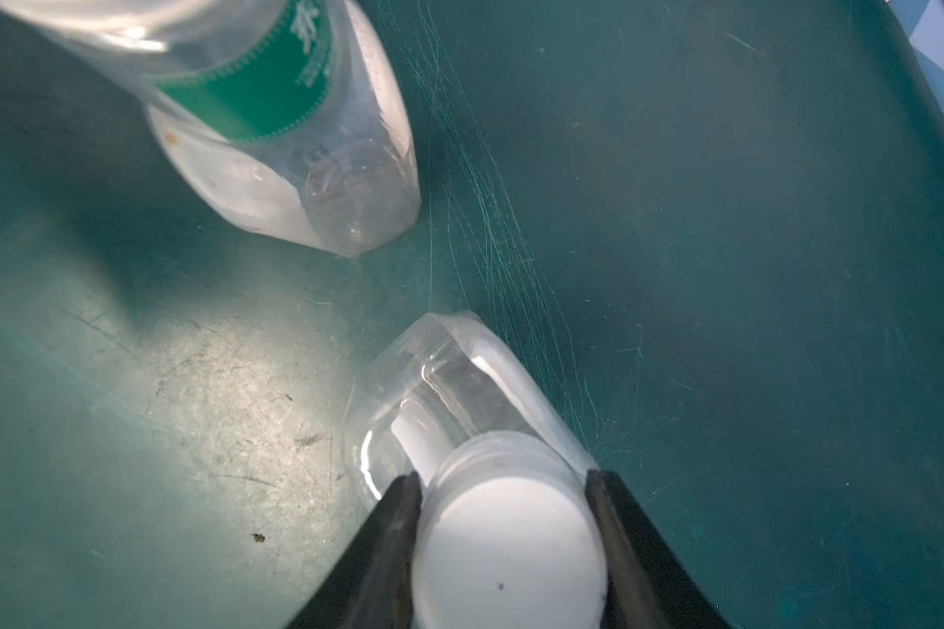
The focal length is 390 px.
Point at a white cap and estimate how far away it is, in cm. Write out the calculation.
Position in the image: (510, 570)
Endpoints: (417, 538), (600, 538)
Size in pixels = 600 - 417 = 183 px
True size ~ 3.5 cm
Depth = focal length * true size / size in pixels = 390 * 3.5 / 183 = 7.5 cm
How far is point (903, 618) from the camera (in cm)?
29.2
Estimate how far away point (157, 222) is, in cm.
21.3
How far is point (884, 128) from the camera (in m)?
0.30
